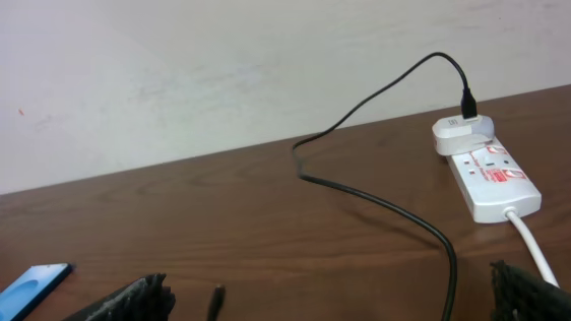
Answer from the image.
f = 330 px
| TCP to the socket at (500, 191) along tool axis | 0.224 meters |
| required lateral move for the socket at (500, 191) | right |
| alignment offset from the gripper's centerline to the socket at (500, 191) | right 0.177 meters, down 0.075 meters |
